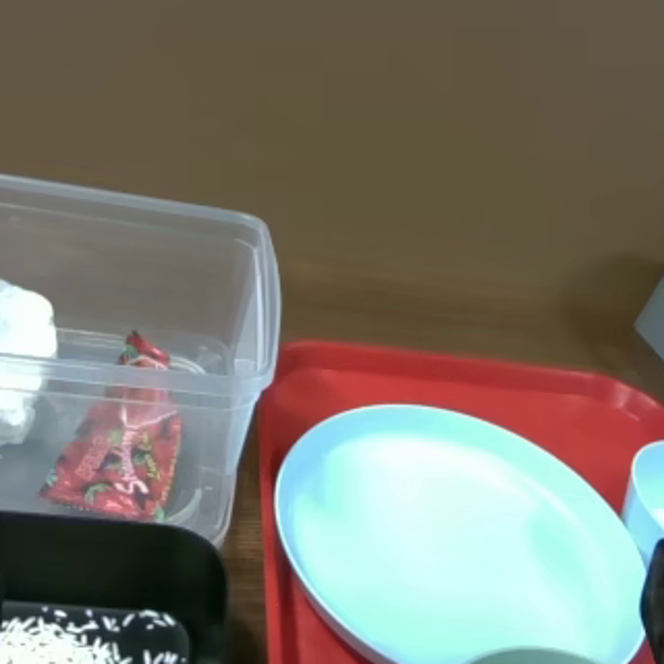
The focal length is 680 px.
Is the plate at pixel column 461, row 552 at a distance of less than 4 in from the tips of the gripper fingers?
No.
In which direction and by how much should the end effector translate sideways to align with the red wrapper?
4.0 in left.
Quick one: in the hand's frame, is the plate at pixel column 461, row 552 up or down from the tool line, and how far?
6.9 in down.
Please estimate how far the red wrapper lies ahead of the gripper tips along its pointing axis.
7.3 in.
